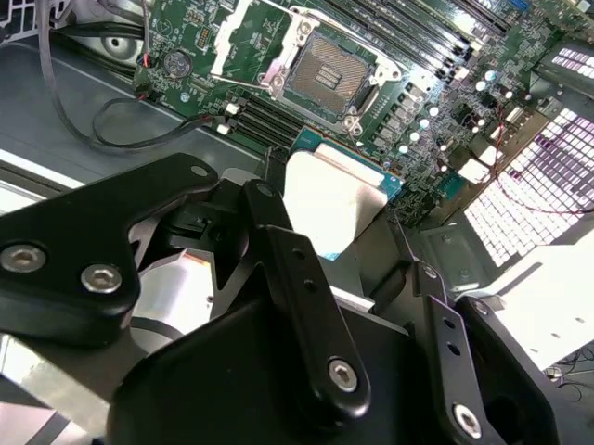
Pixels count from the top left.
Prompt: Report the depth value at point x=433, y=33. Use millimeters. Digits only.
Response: 282

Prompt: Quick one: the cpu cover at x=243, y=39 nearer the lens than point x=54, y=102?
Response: no

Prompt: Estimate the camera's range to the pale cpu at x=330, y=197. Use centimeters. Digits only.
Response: 14.9

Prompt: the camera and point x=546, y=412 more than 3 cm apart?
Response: yes

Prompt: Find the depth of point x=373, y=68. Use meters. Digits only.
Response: 0.296

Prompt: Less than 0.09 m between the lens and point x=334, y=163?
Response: no

